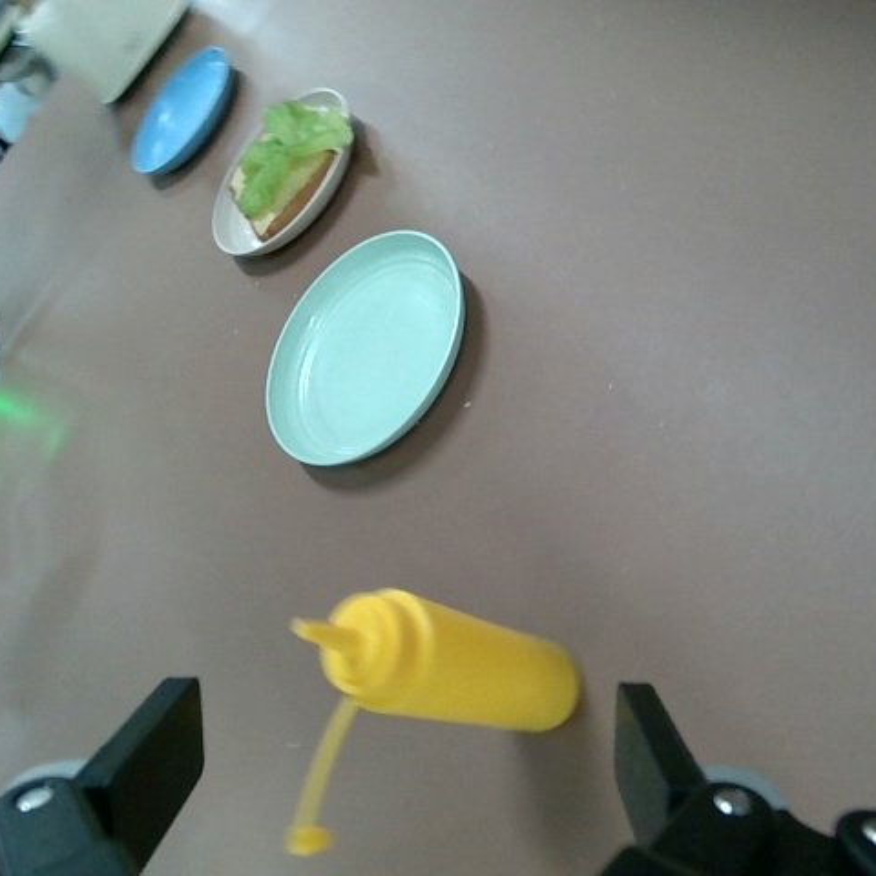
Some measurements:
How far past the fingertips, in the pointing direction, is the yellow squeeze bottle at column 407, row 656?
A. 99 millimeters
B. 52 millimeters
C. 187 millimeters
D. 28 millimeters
A. 99 millimeters
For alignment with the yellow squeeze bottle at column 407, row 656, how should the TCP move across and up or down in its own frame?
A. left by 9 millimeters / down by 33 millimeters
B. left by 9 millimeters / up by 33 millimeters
A. left by 9 millimeters / down by 33 millimeters
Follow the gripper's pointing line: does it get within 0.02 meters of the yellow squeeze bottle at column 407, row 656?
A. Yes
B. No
B. No
